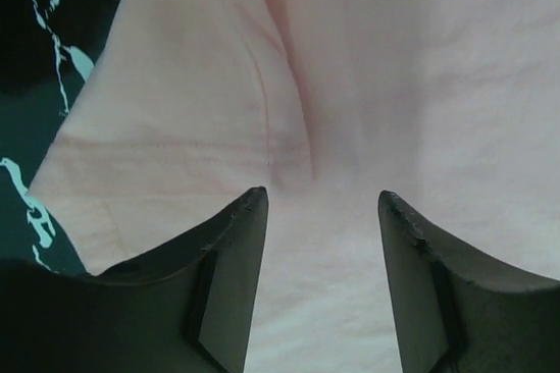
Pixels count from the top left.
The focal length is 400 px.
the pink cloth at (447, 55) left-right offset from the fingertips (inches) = right by 2
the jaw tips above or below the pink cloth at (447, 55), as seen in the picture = below
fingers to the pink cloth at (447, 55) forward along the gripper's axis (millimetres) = 43
